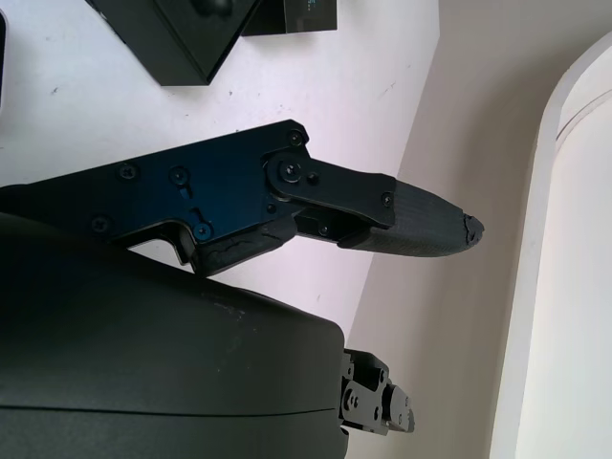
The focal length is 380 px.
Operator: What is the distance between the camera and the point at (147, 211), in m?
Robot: 0.076
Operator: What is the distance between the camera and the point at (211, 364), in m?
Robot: 0.065
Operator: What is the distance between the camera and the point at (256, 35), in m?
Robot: 0.285
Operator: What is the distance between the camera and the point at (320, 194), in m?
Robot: 0.093
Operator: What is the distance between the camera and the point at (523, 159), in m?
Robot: 0.804
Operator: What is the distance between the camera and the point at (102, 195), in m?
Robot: 0.072
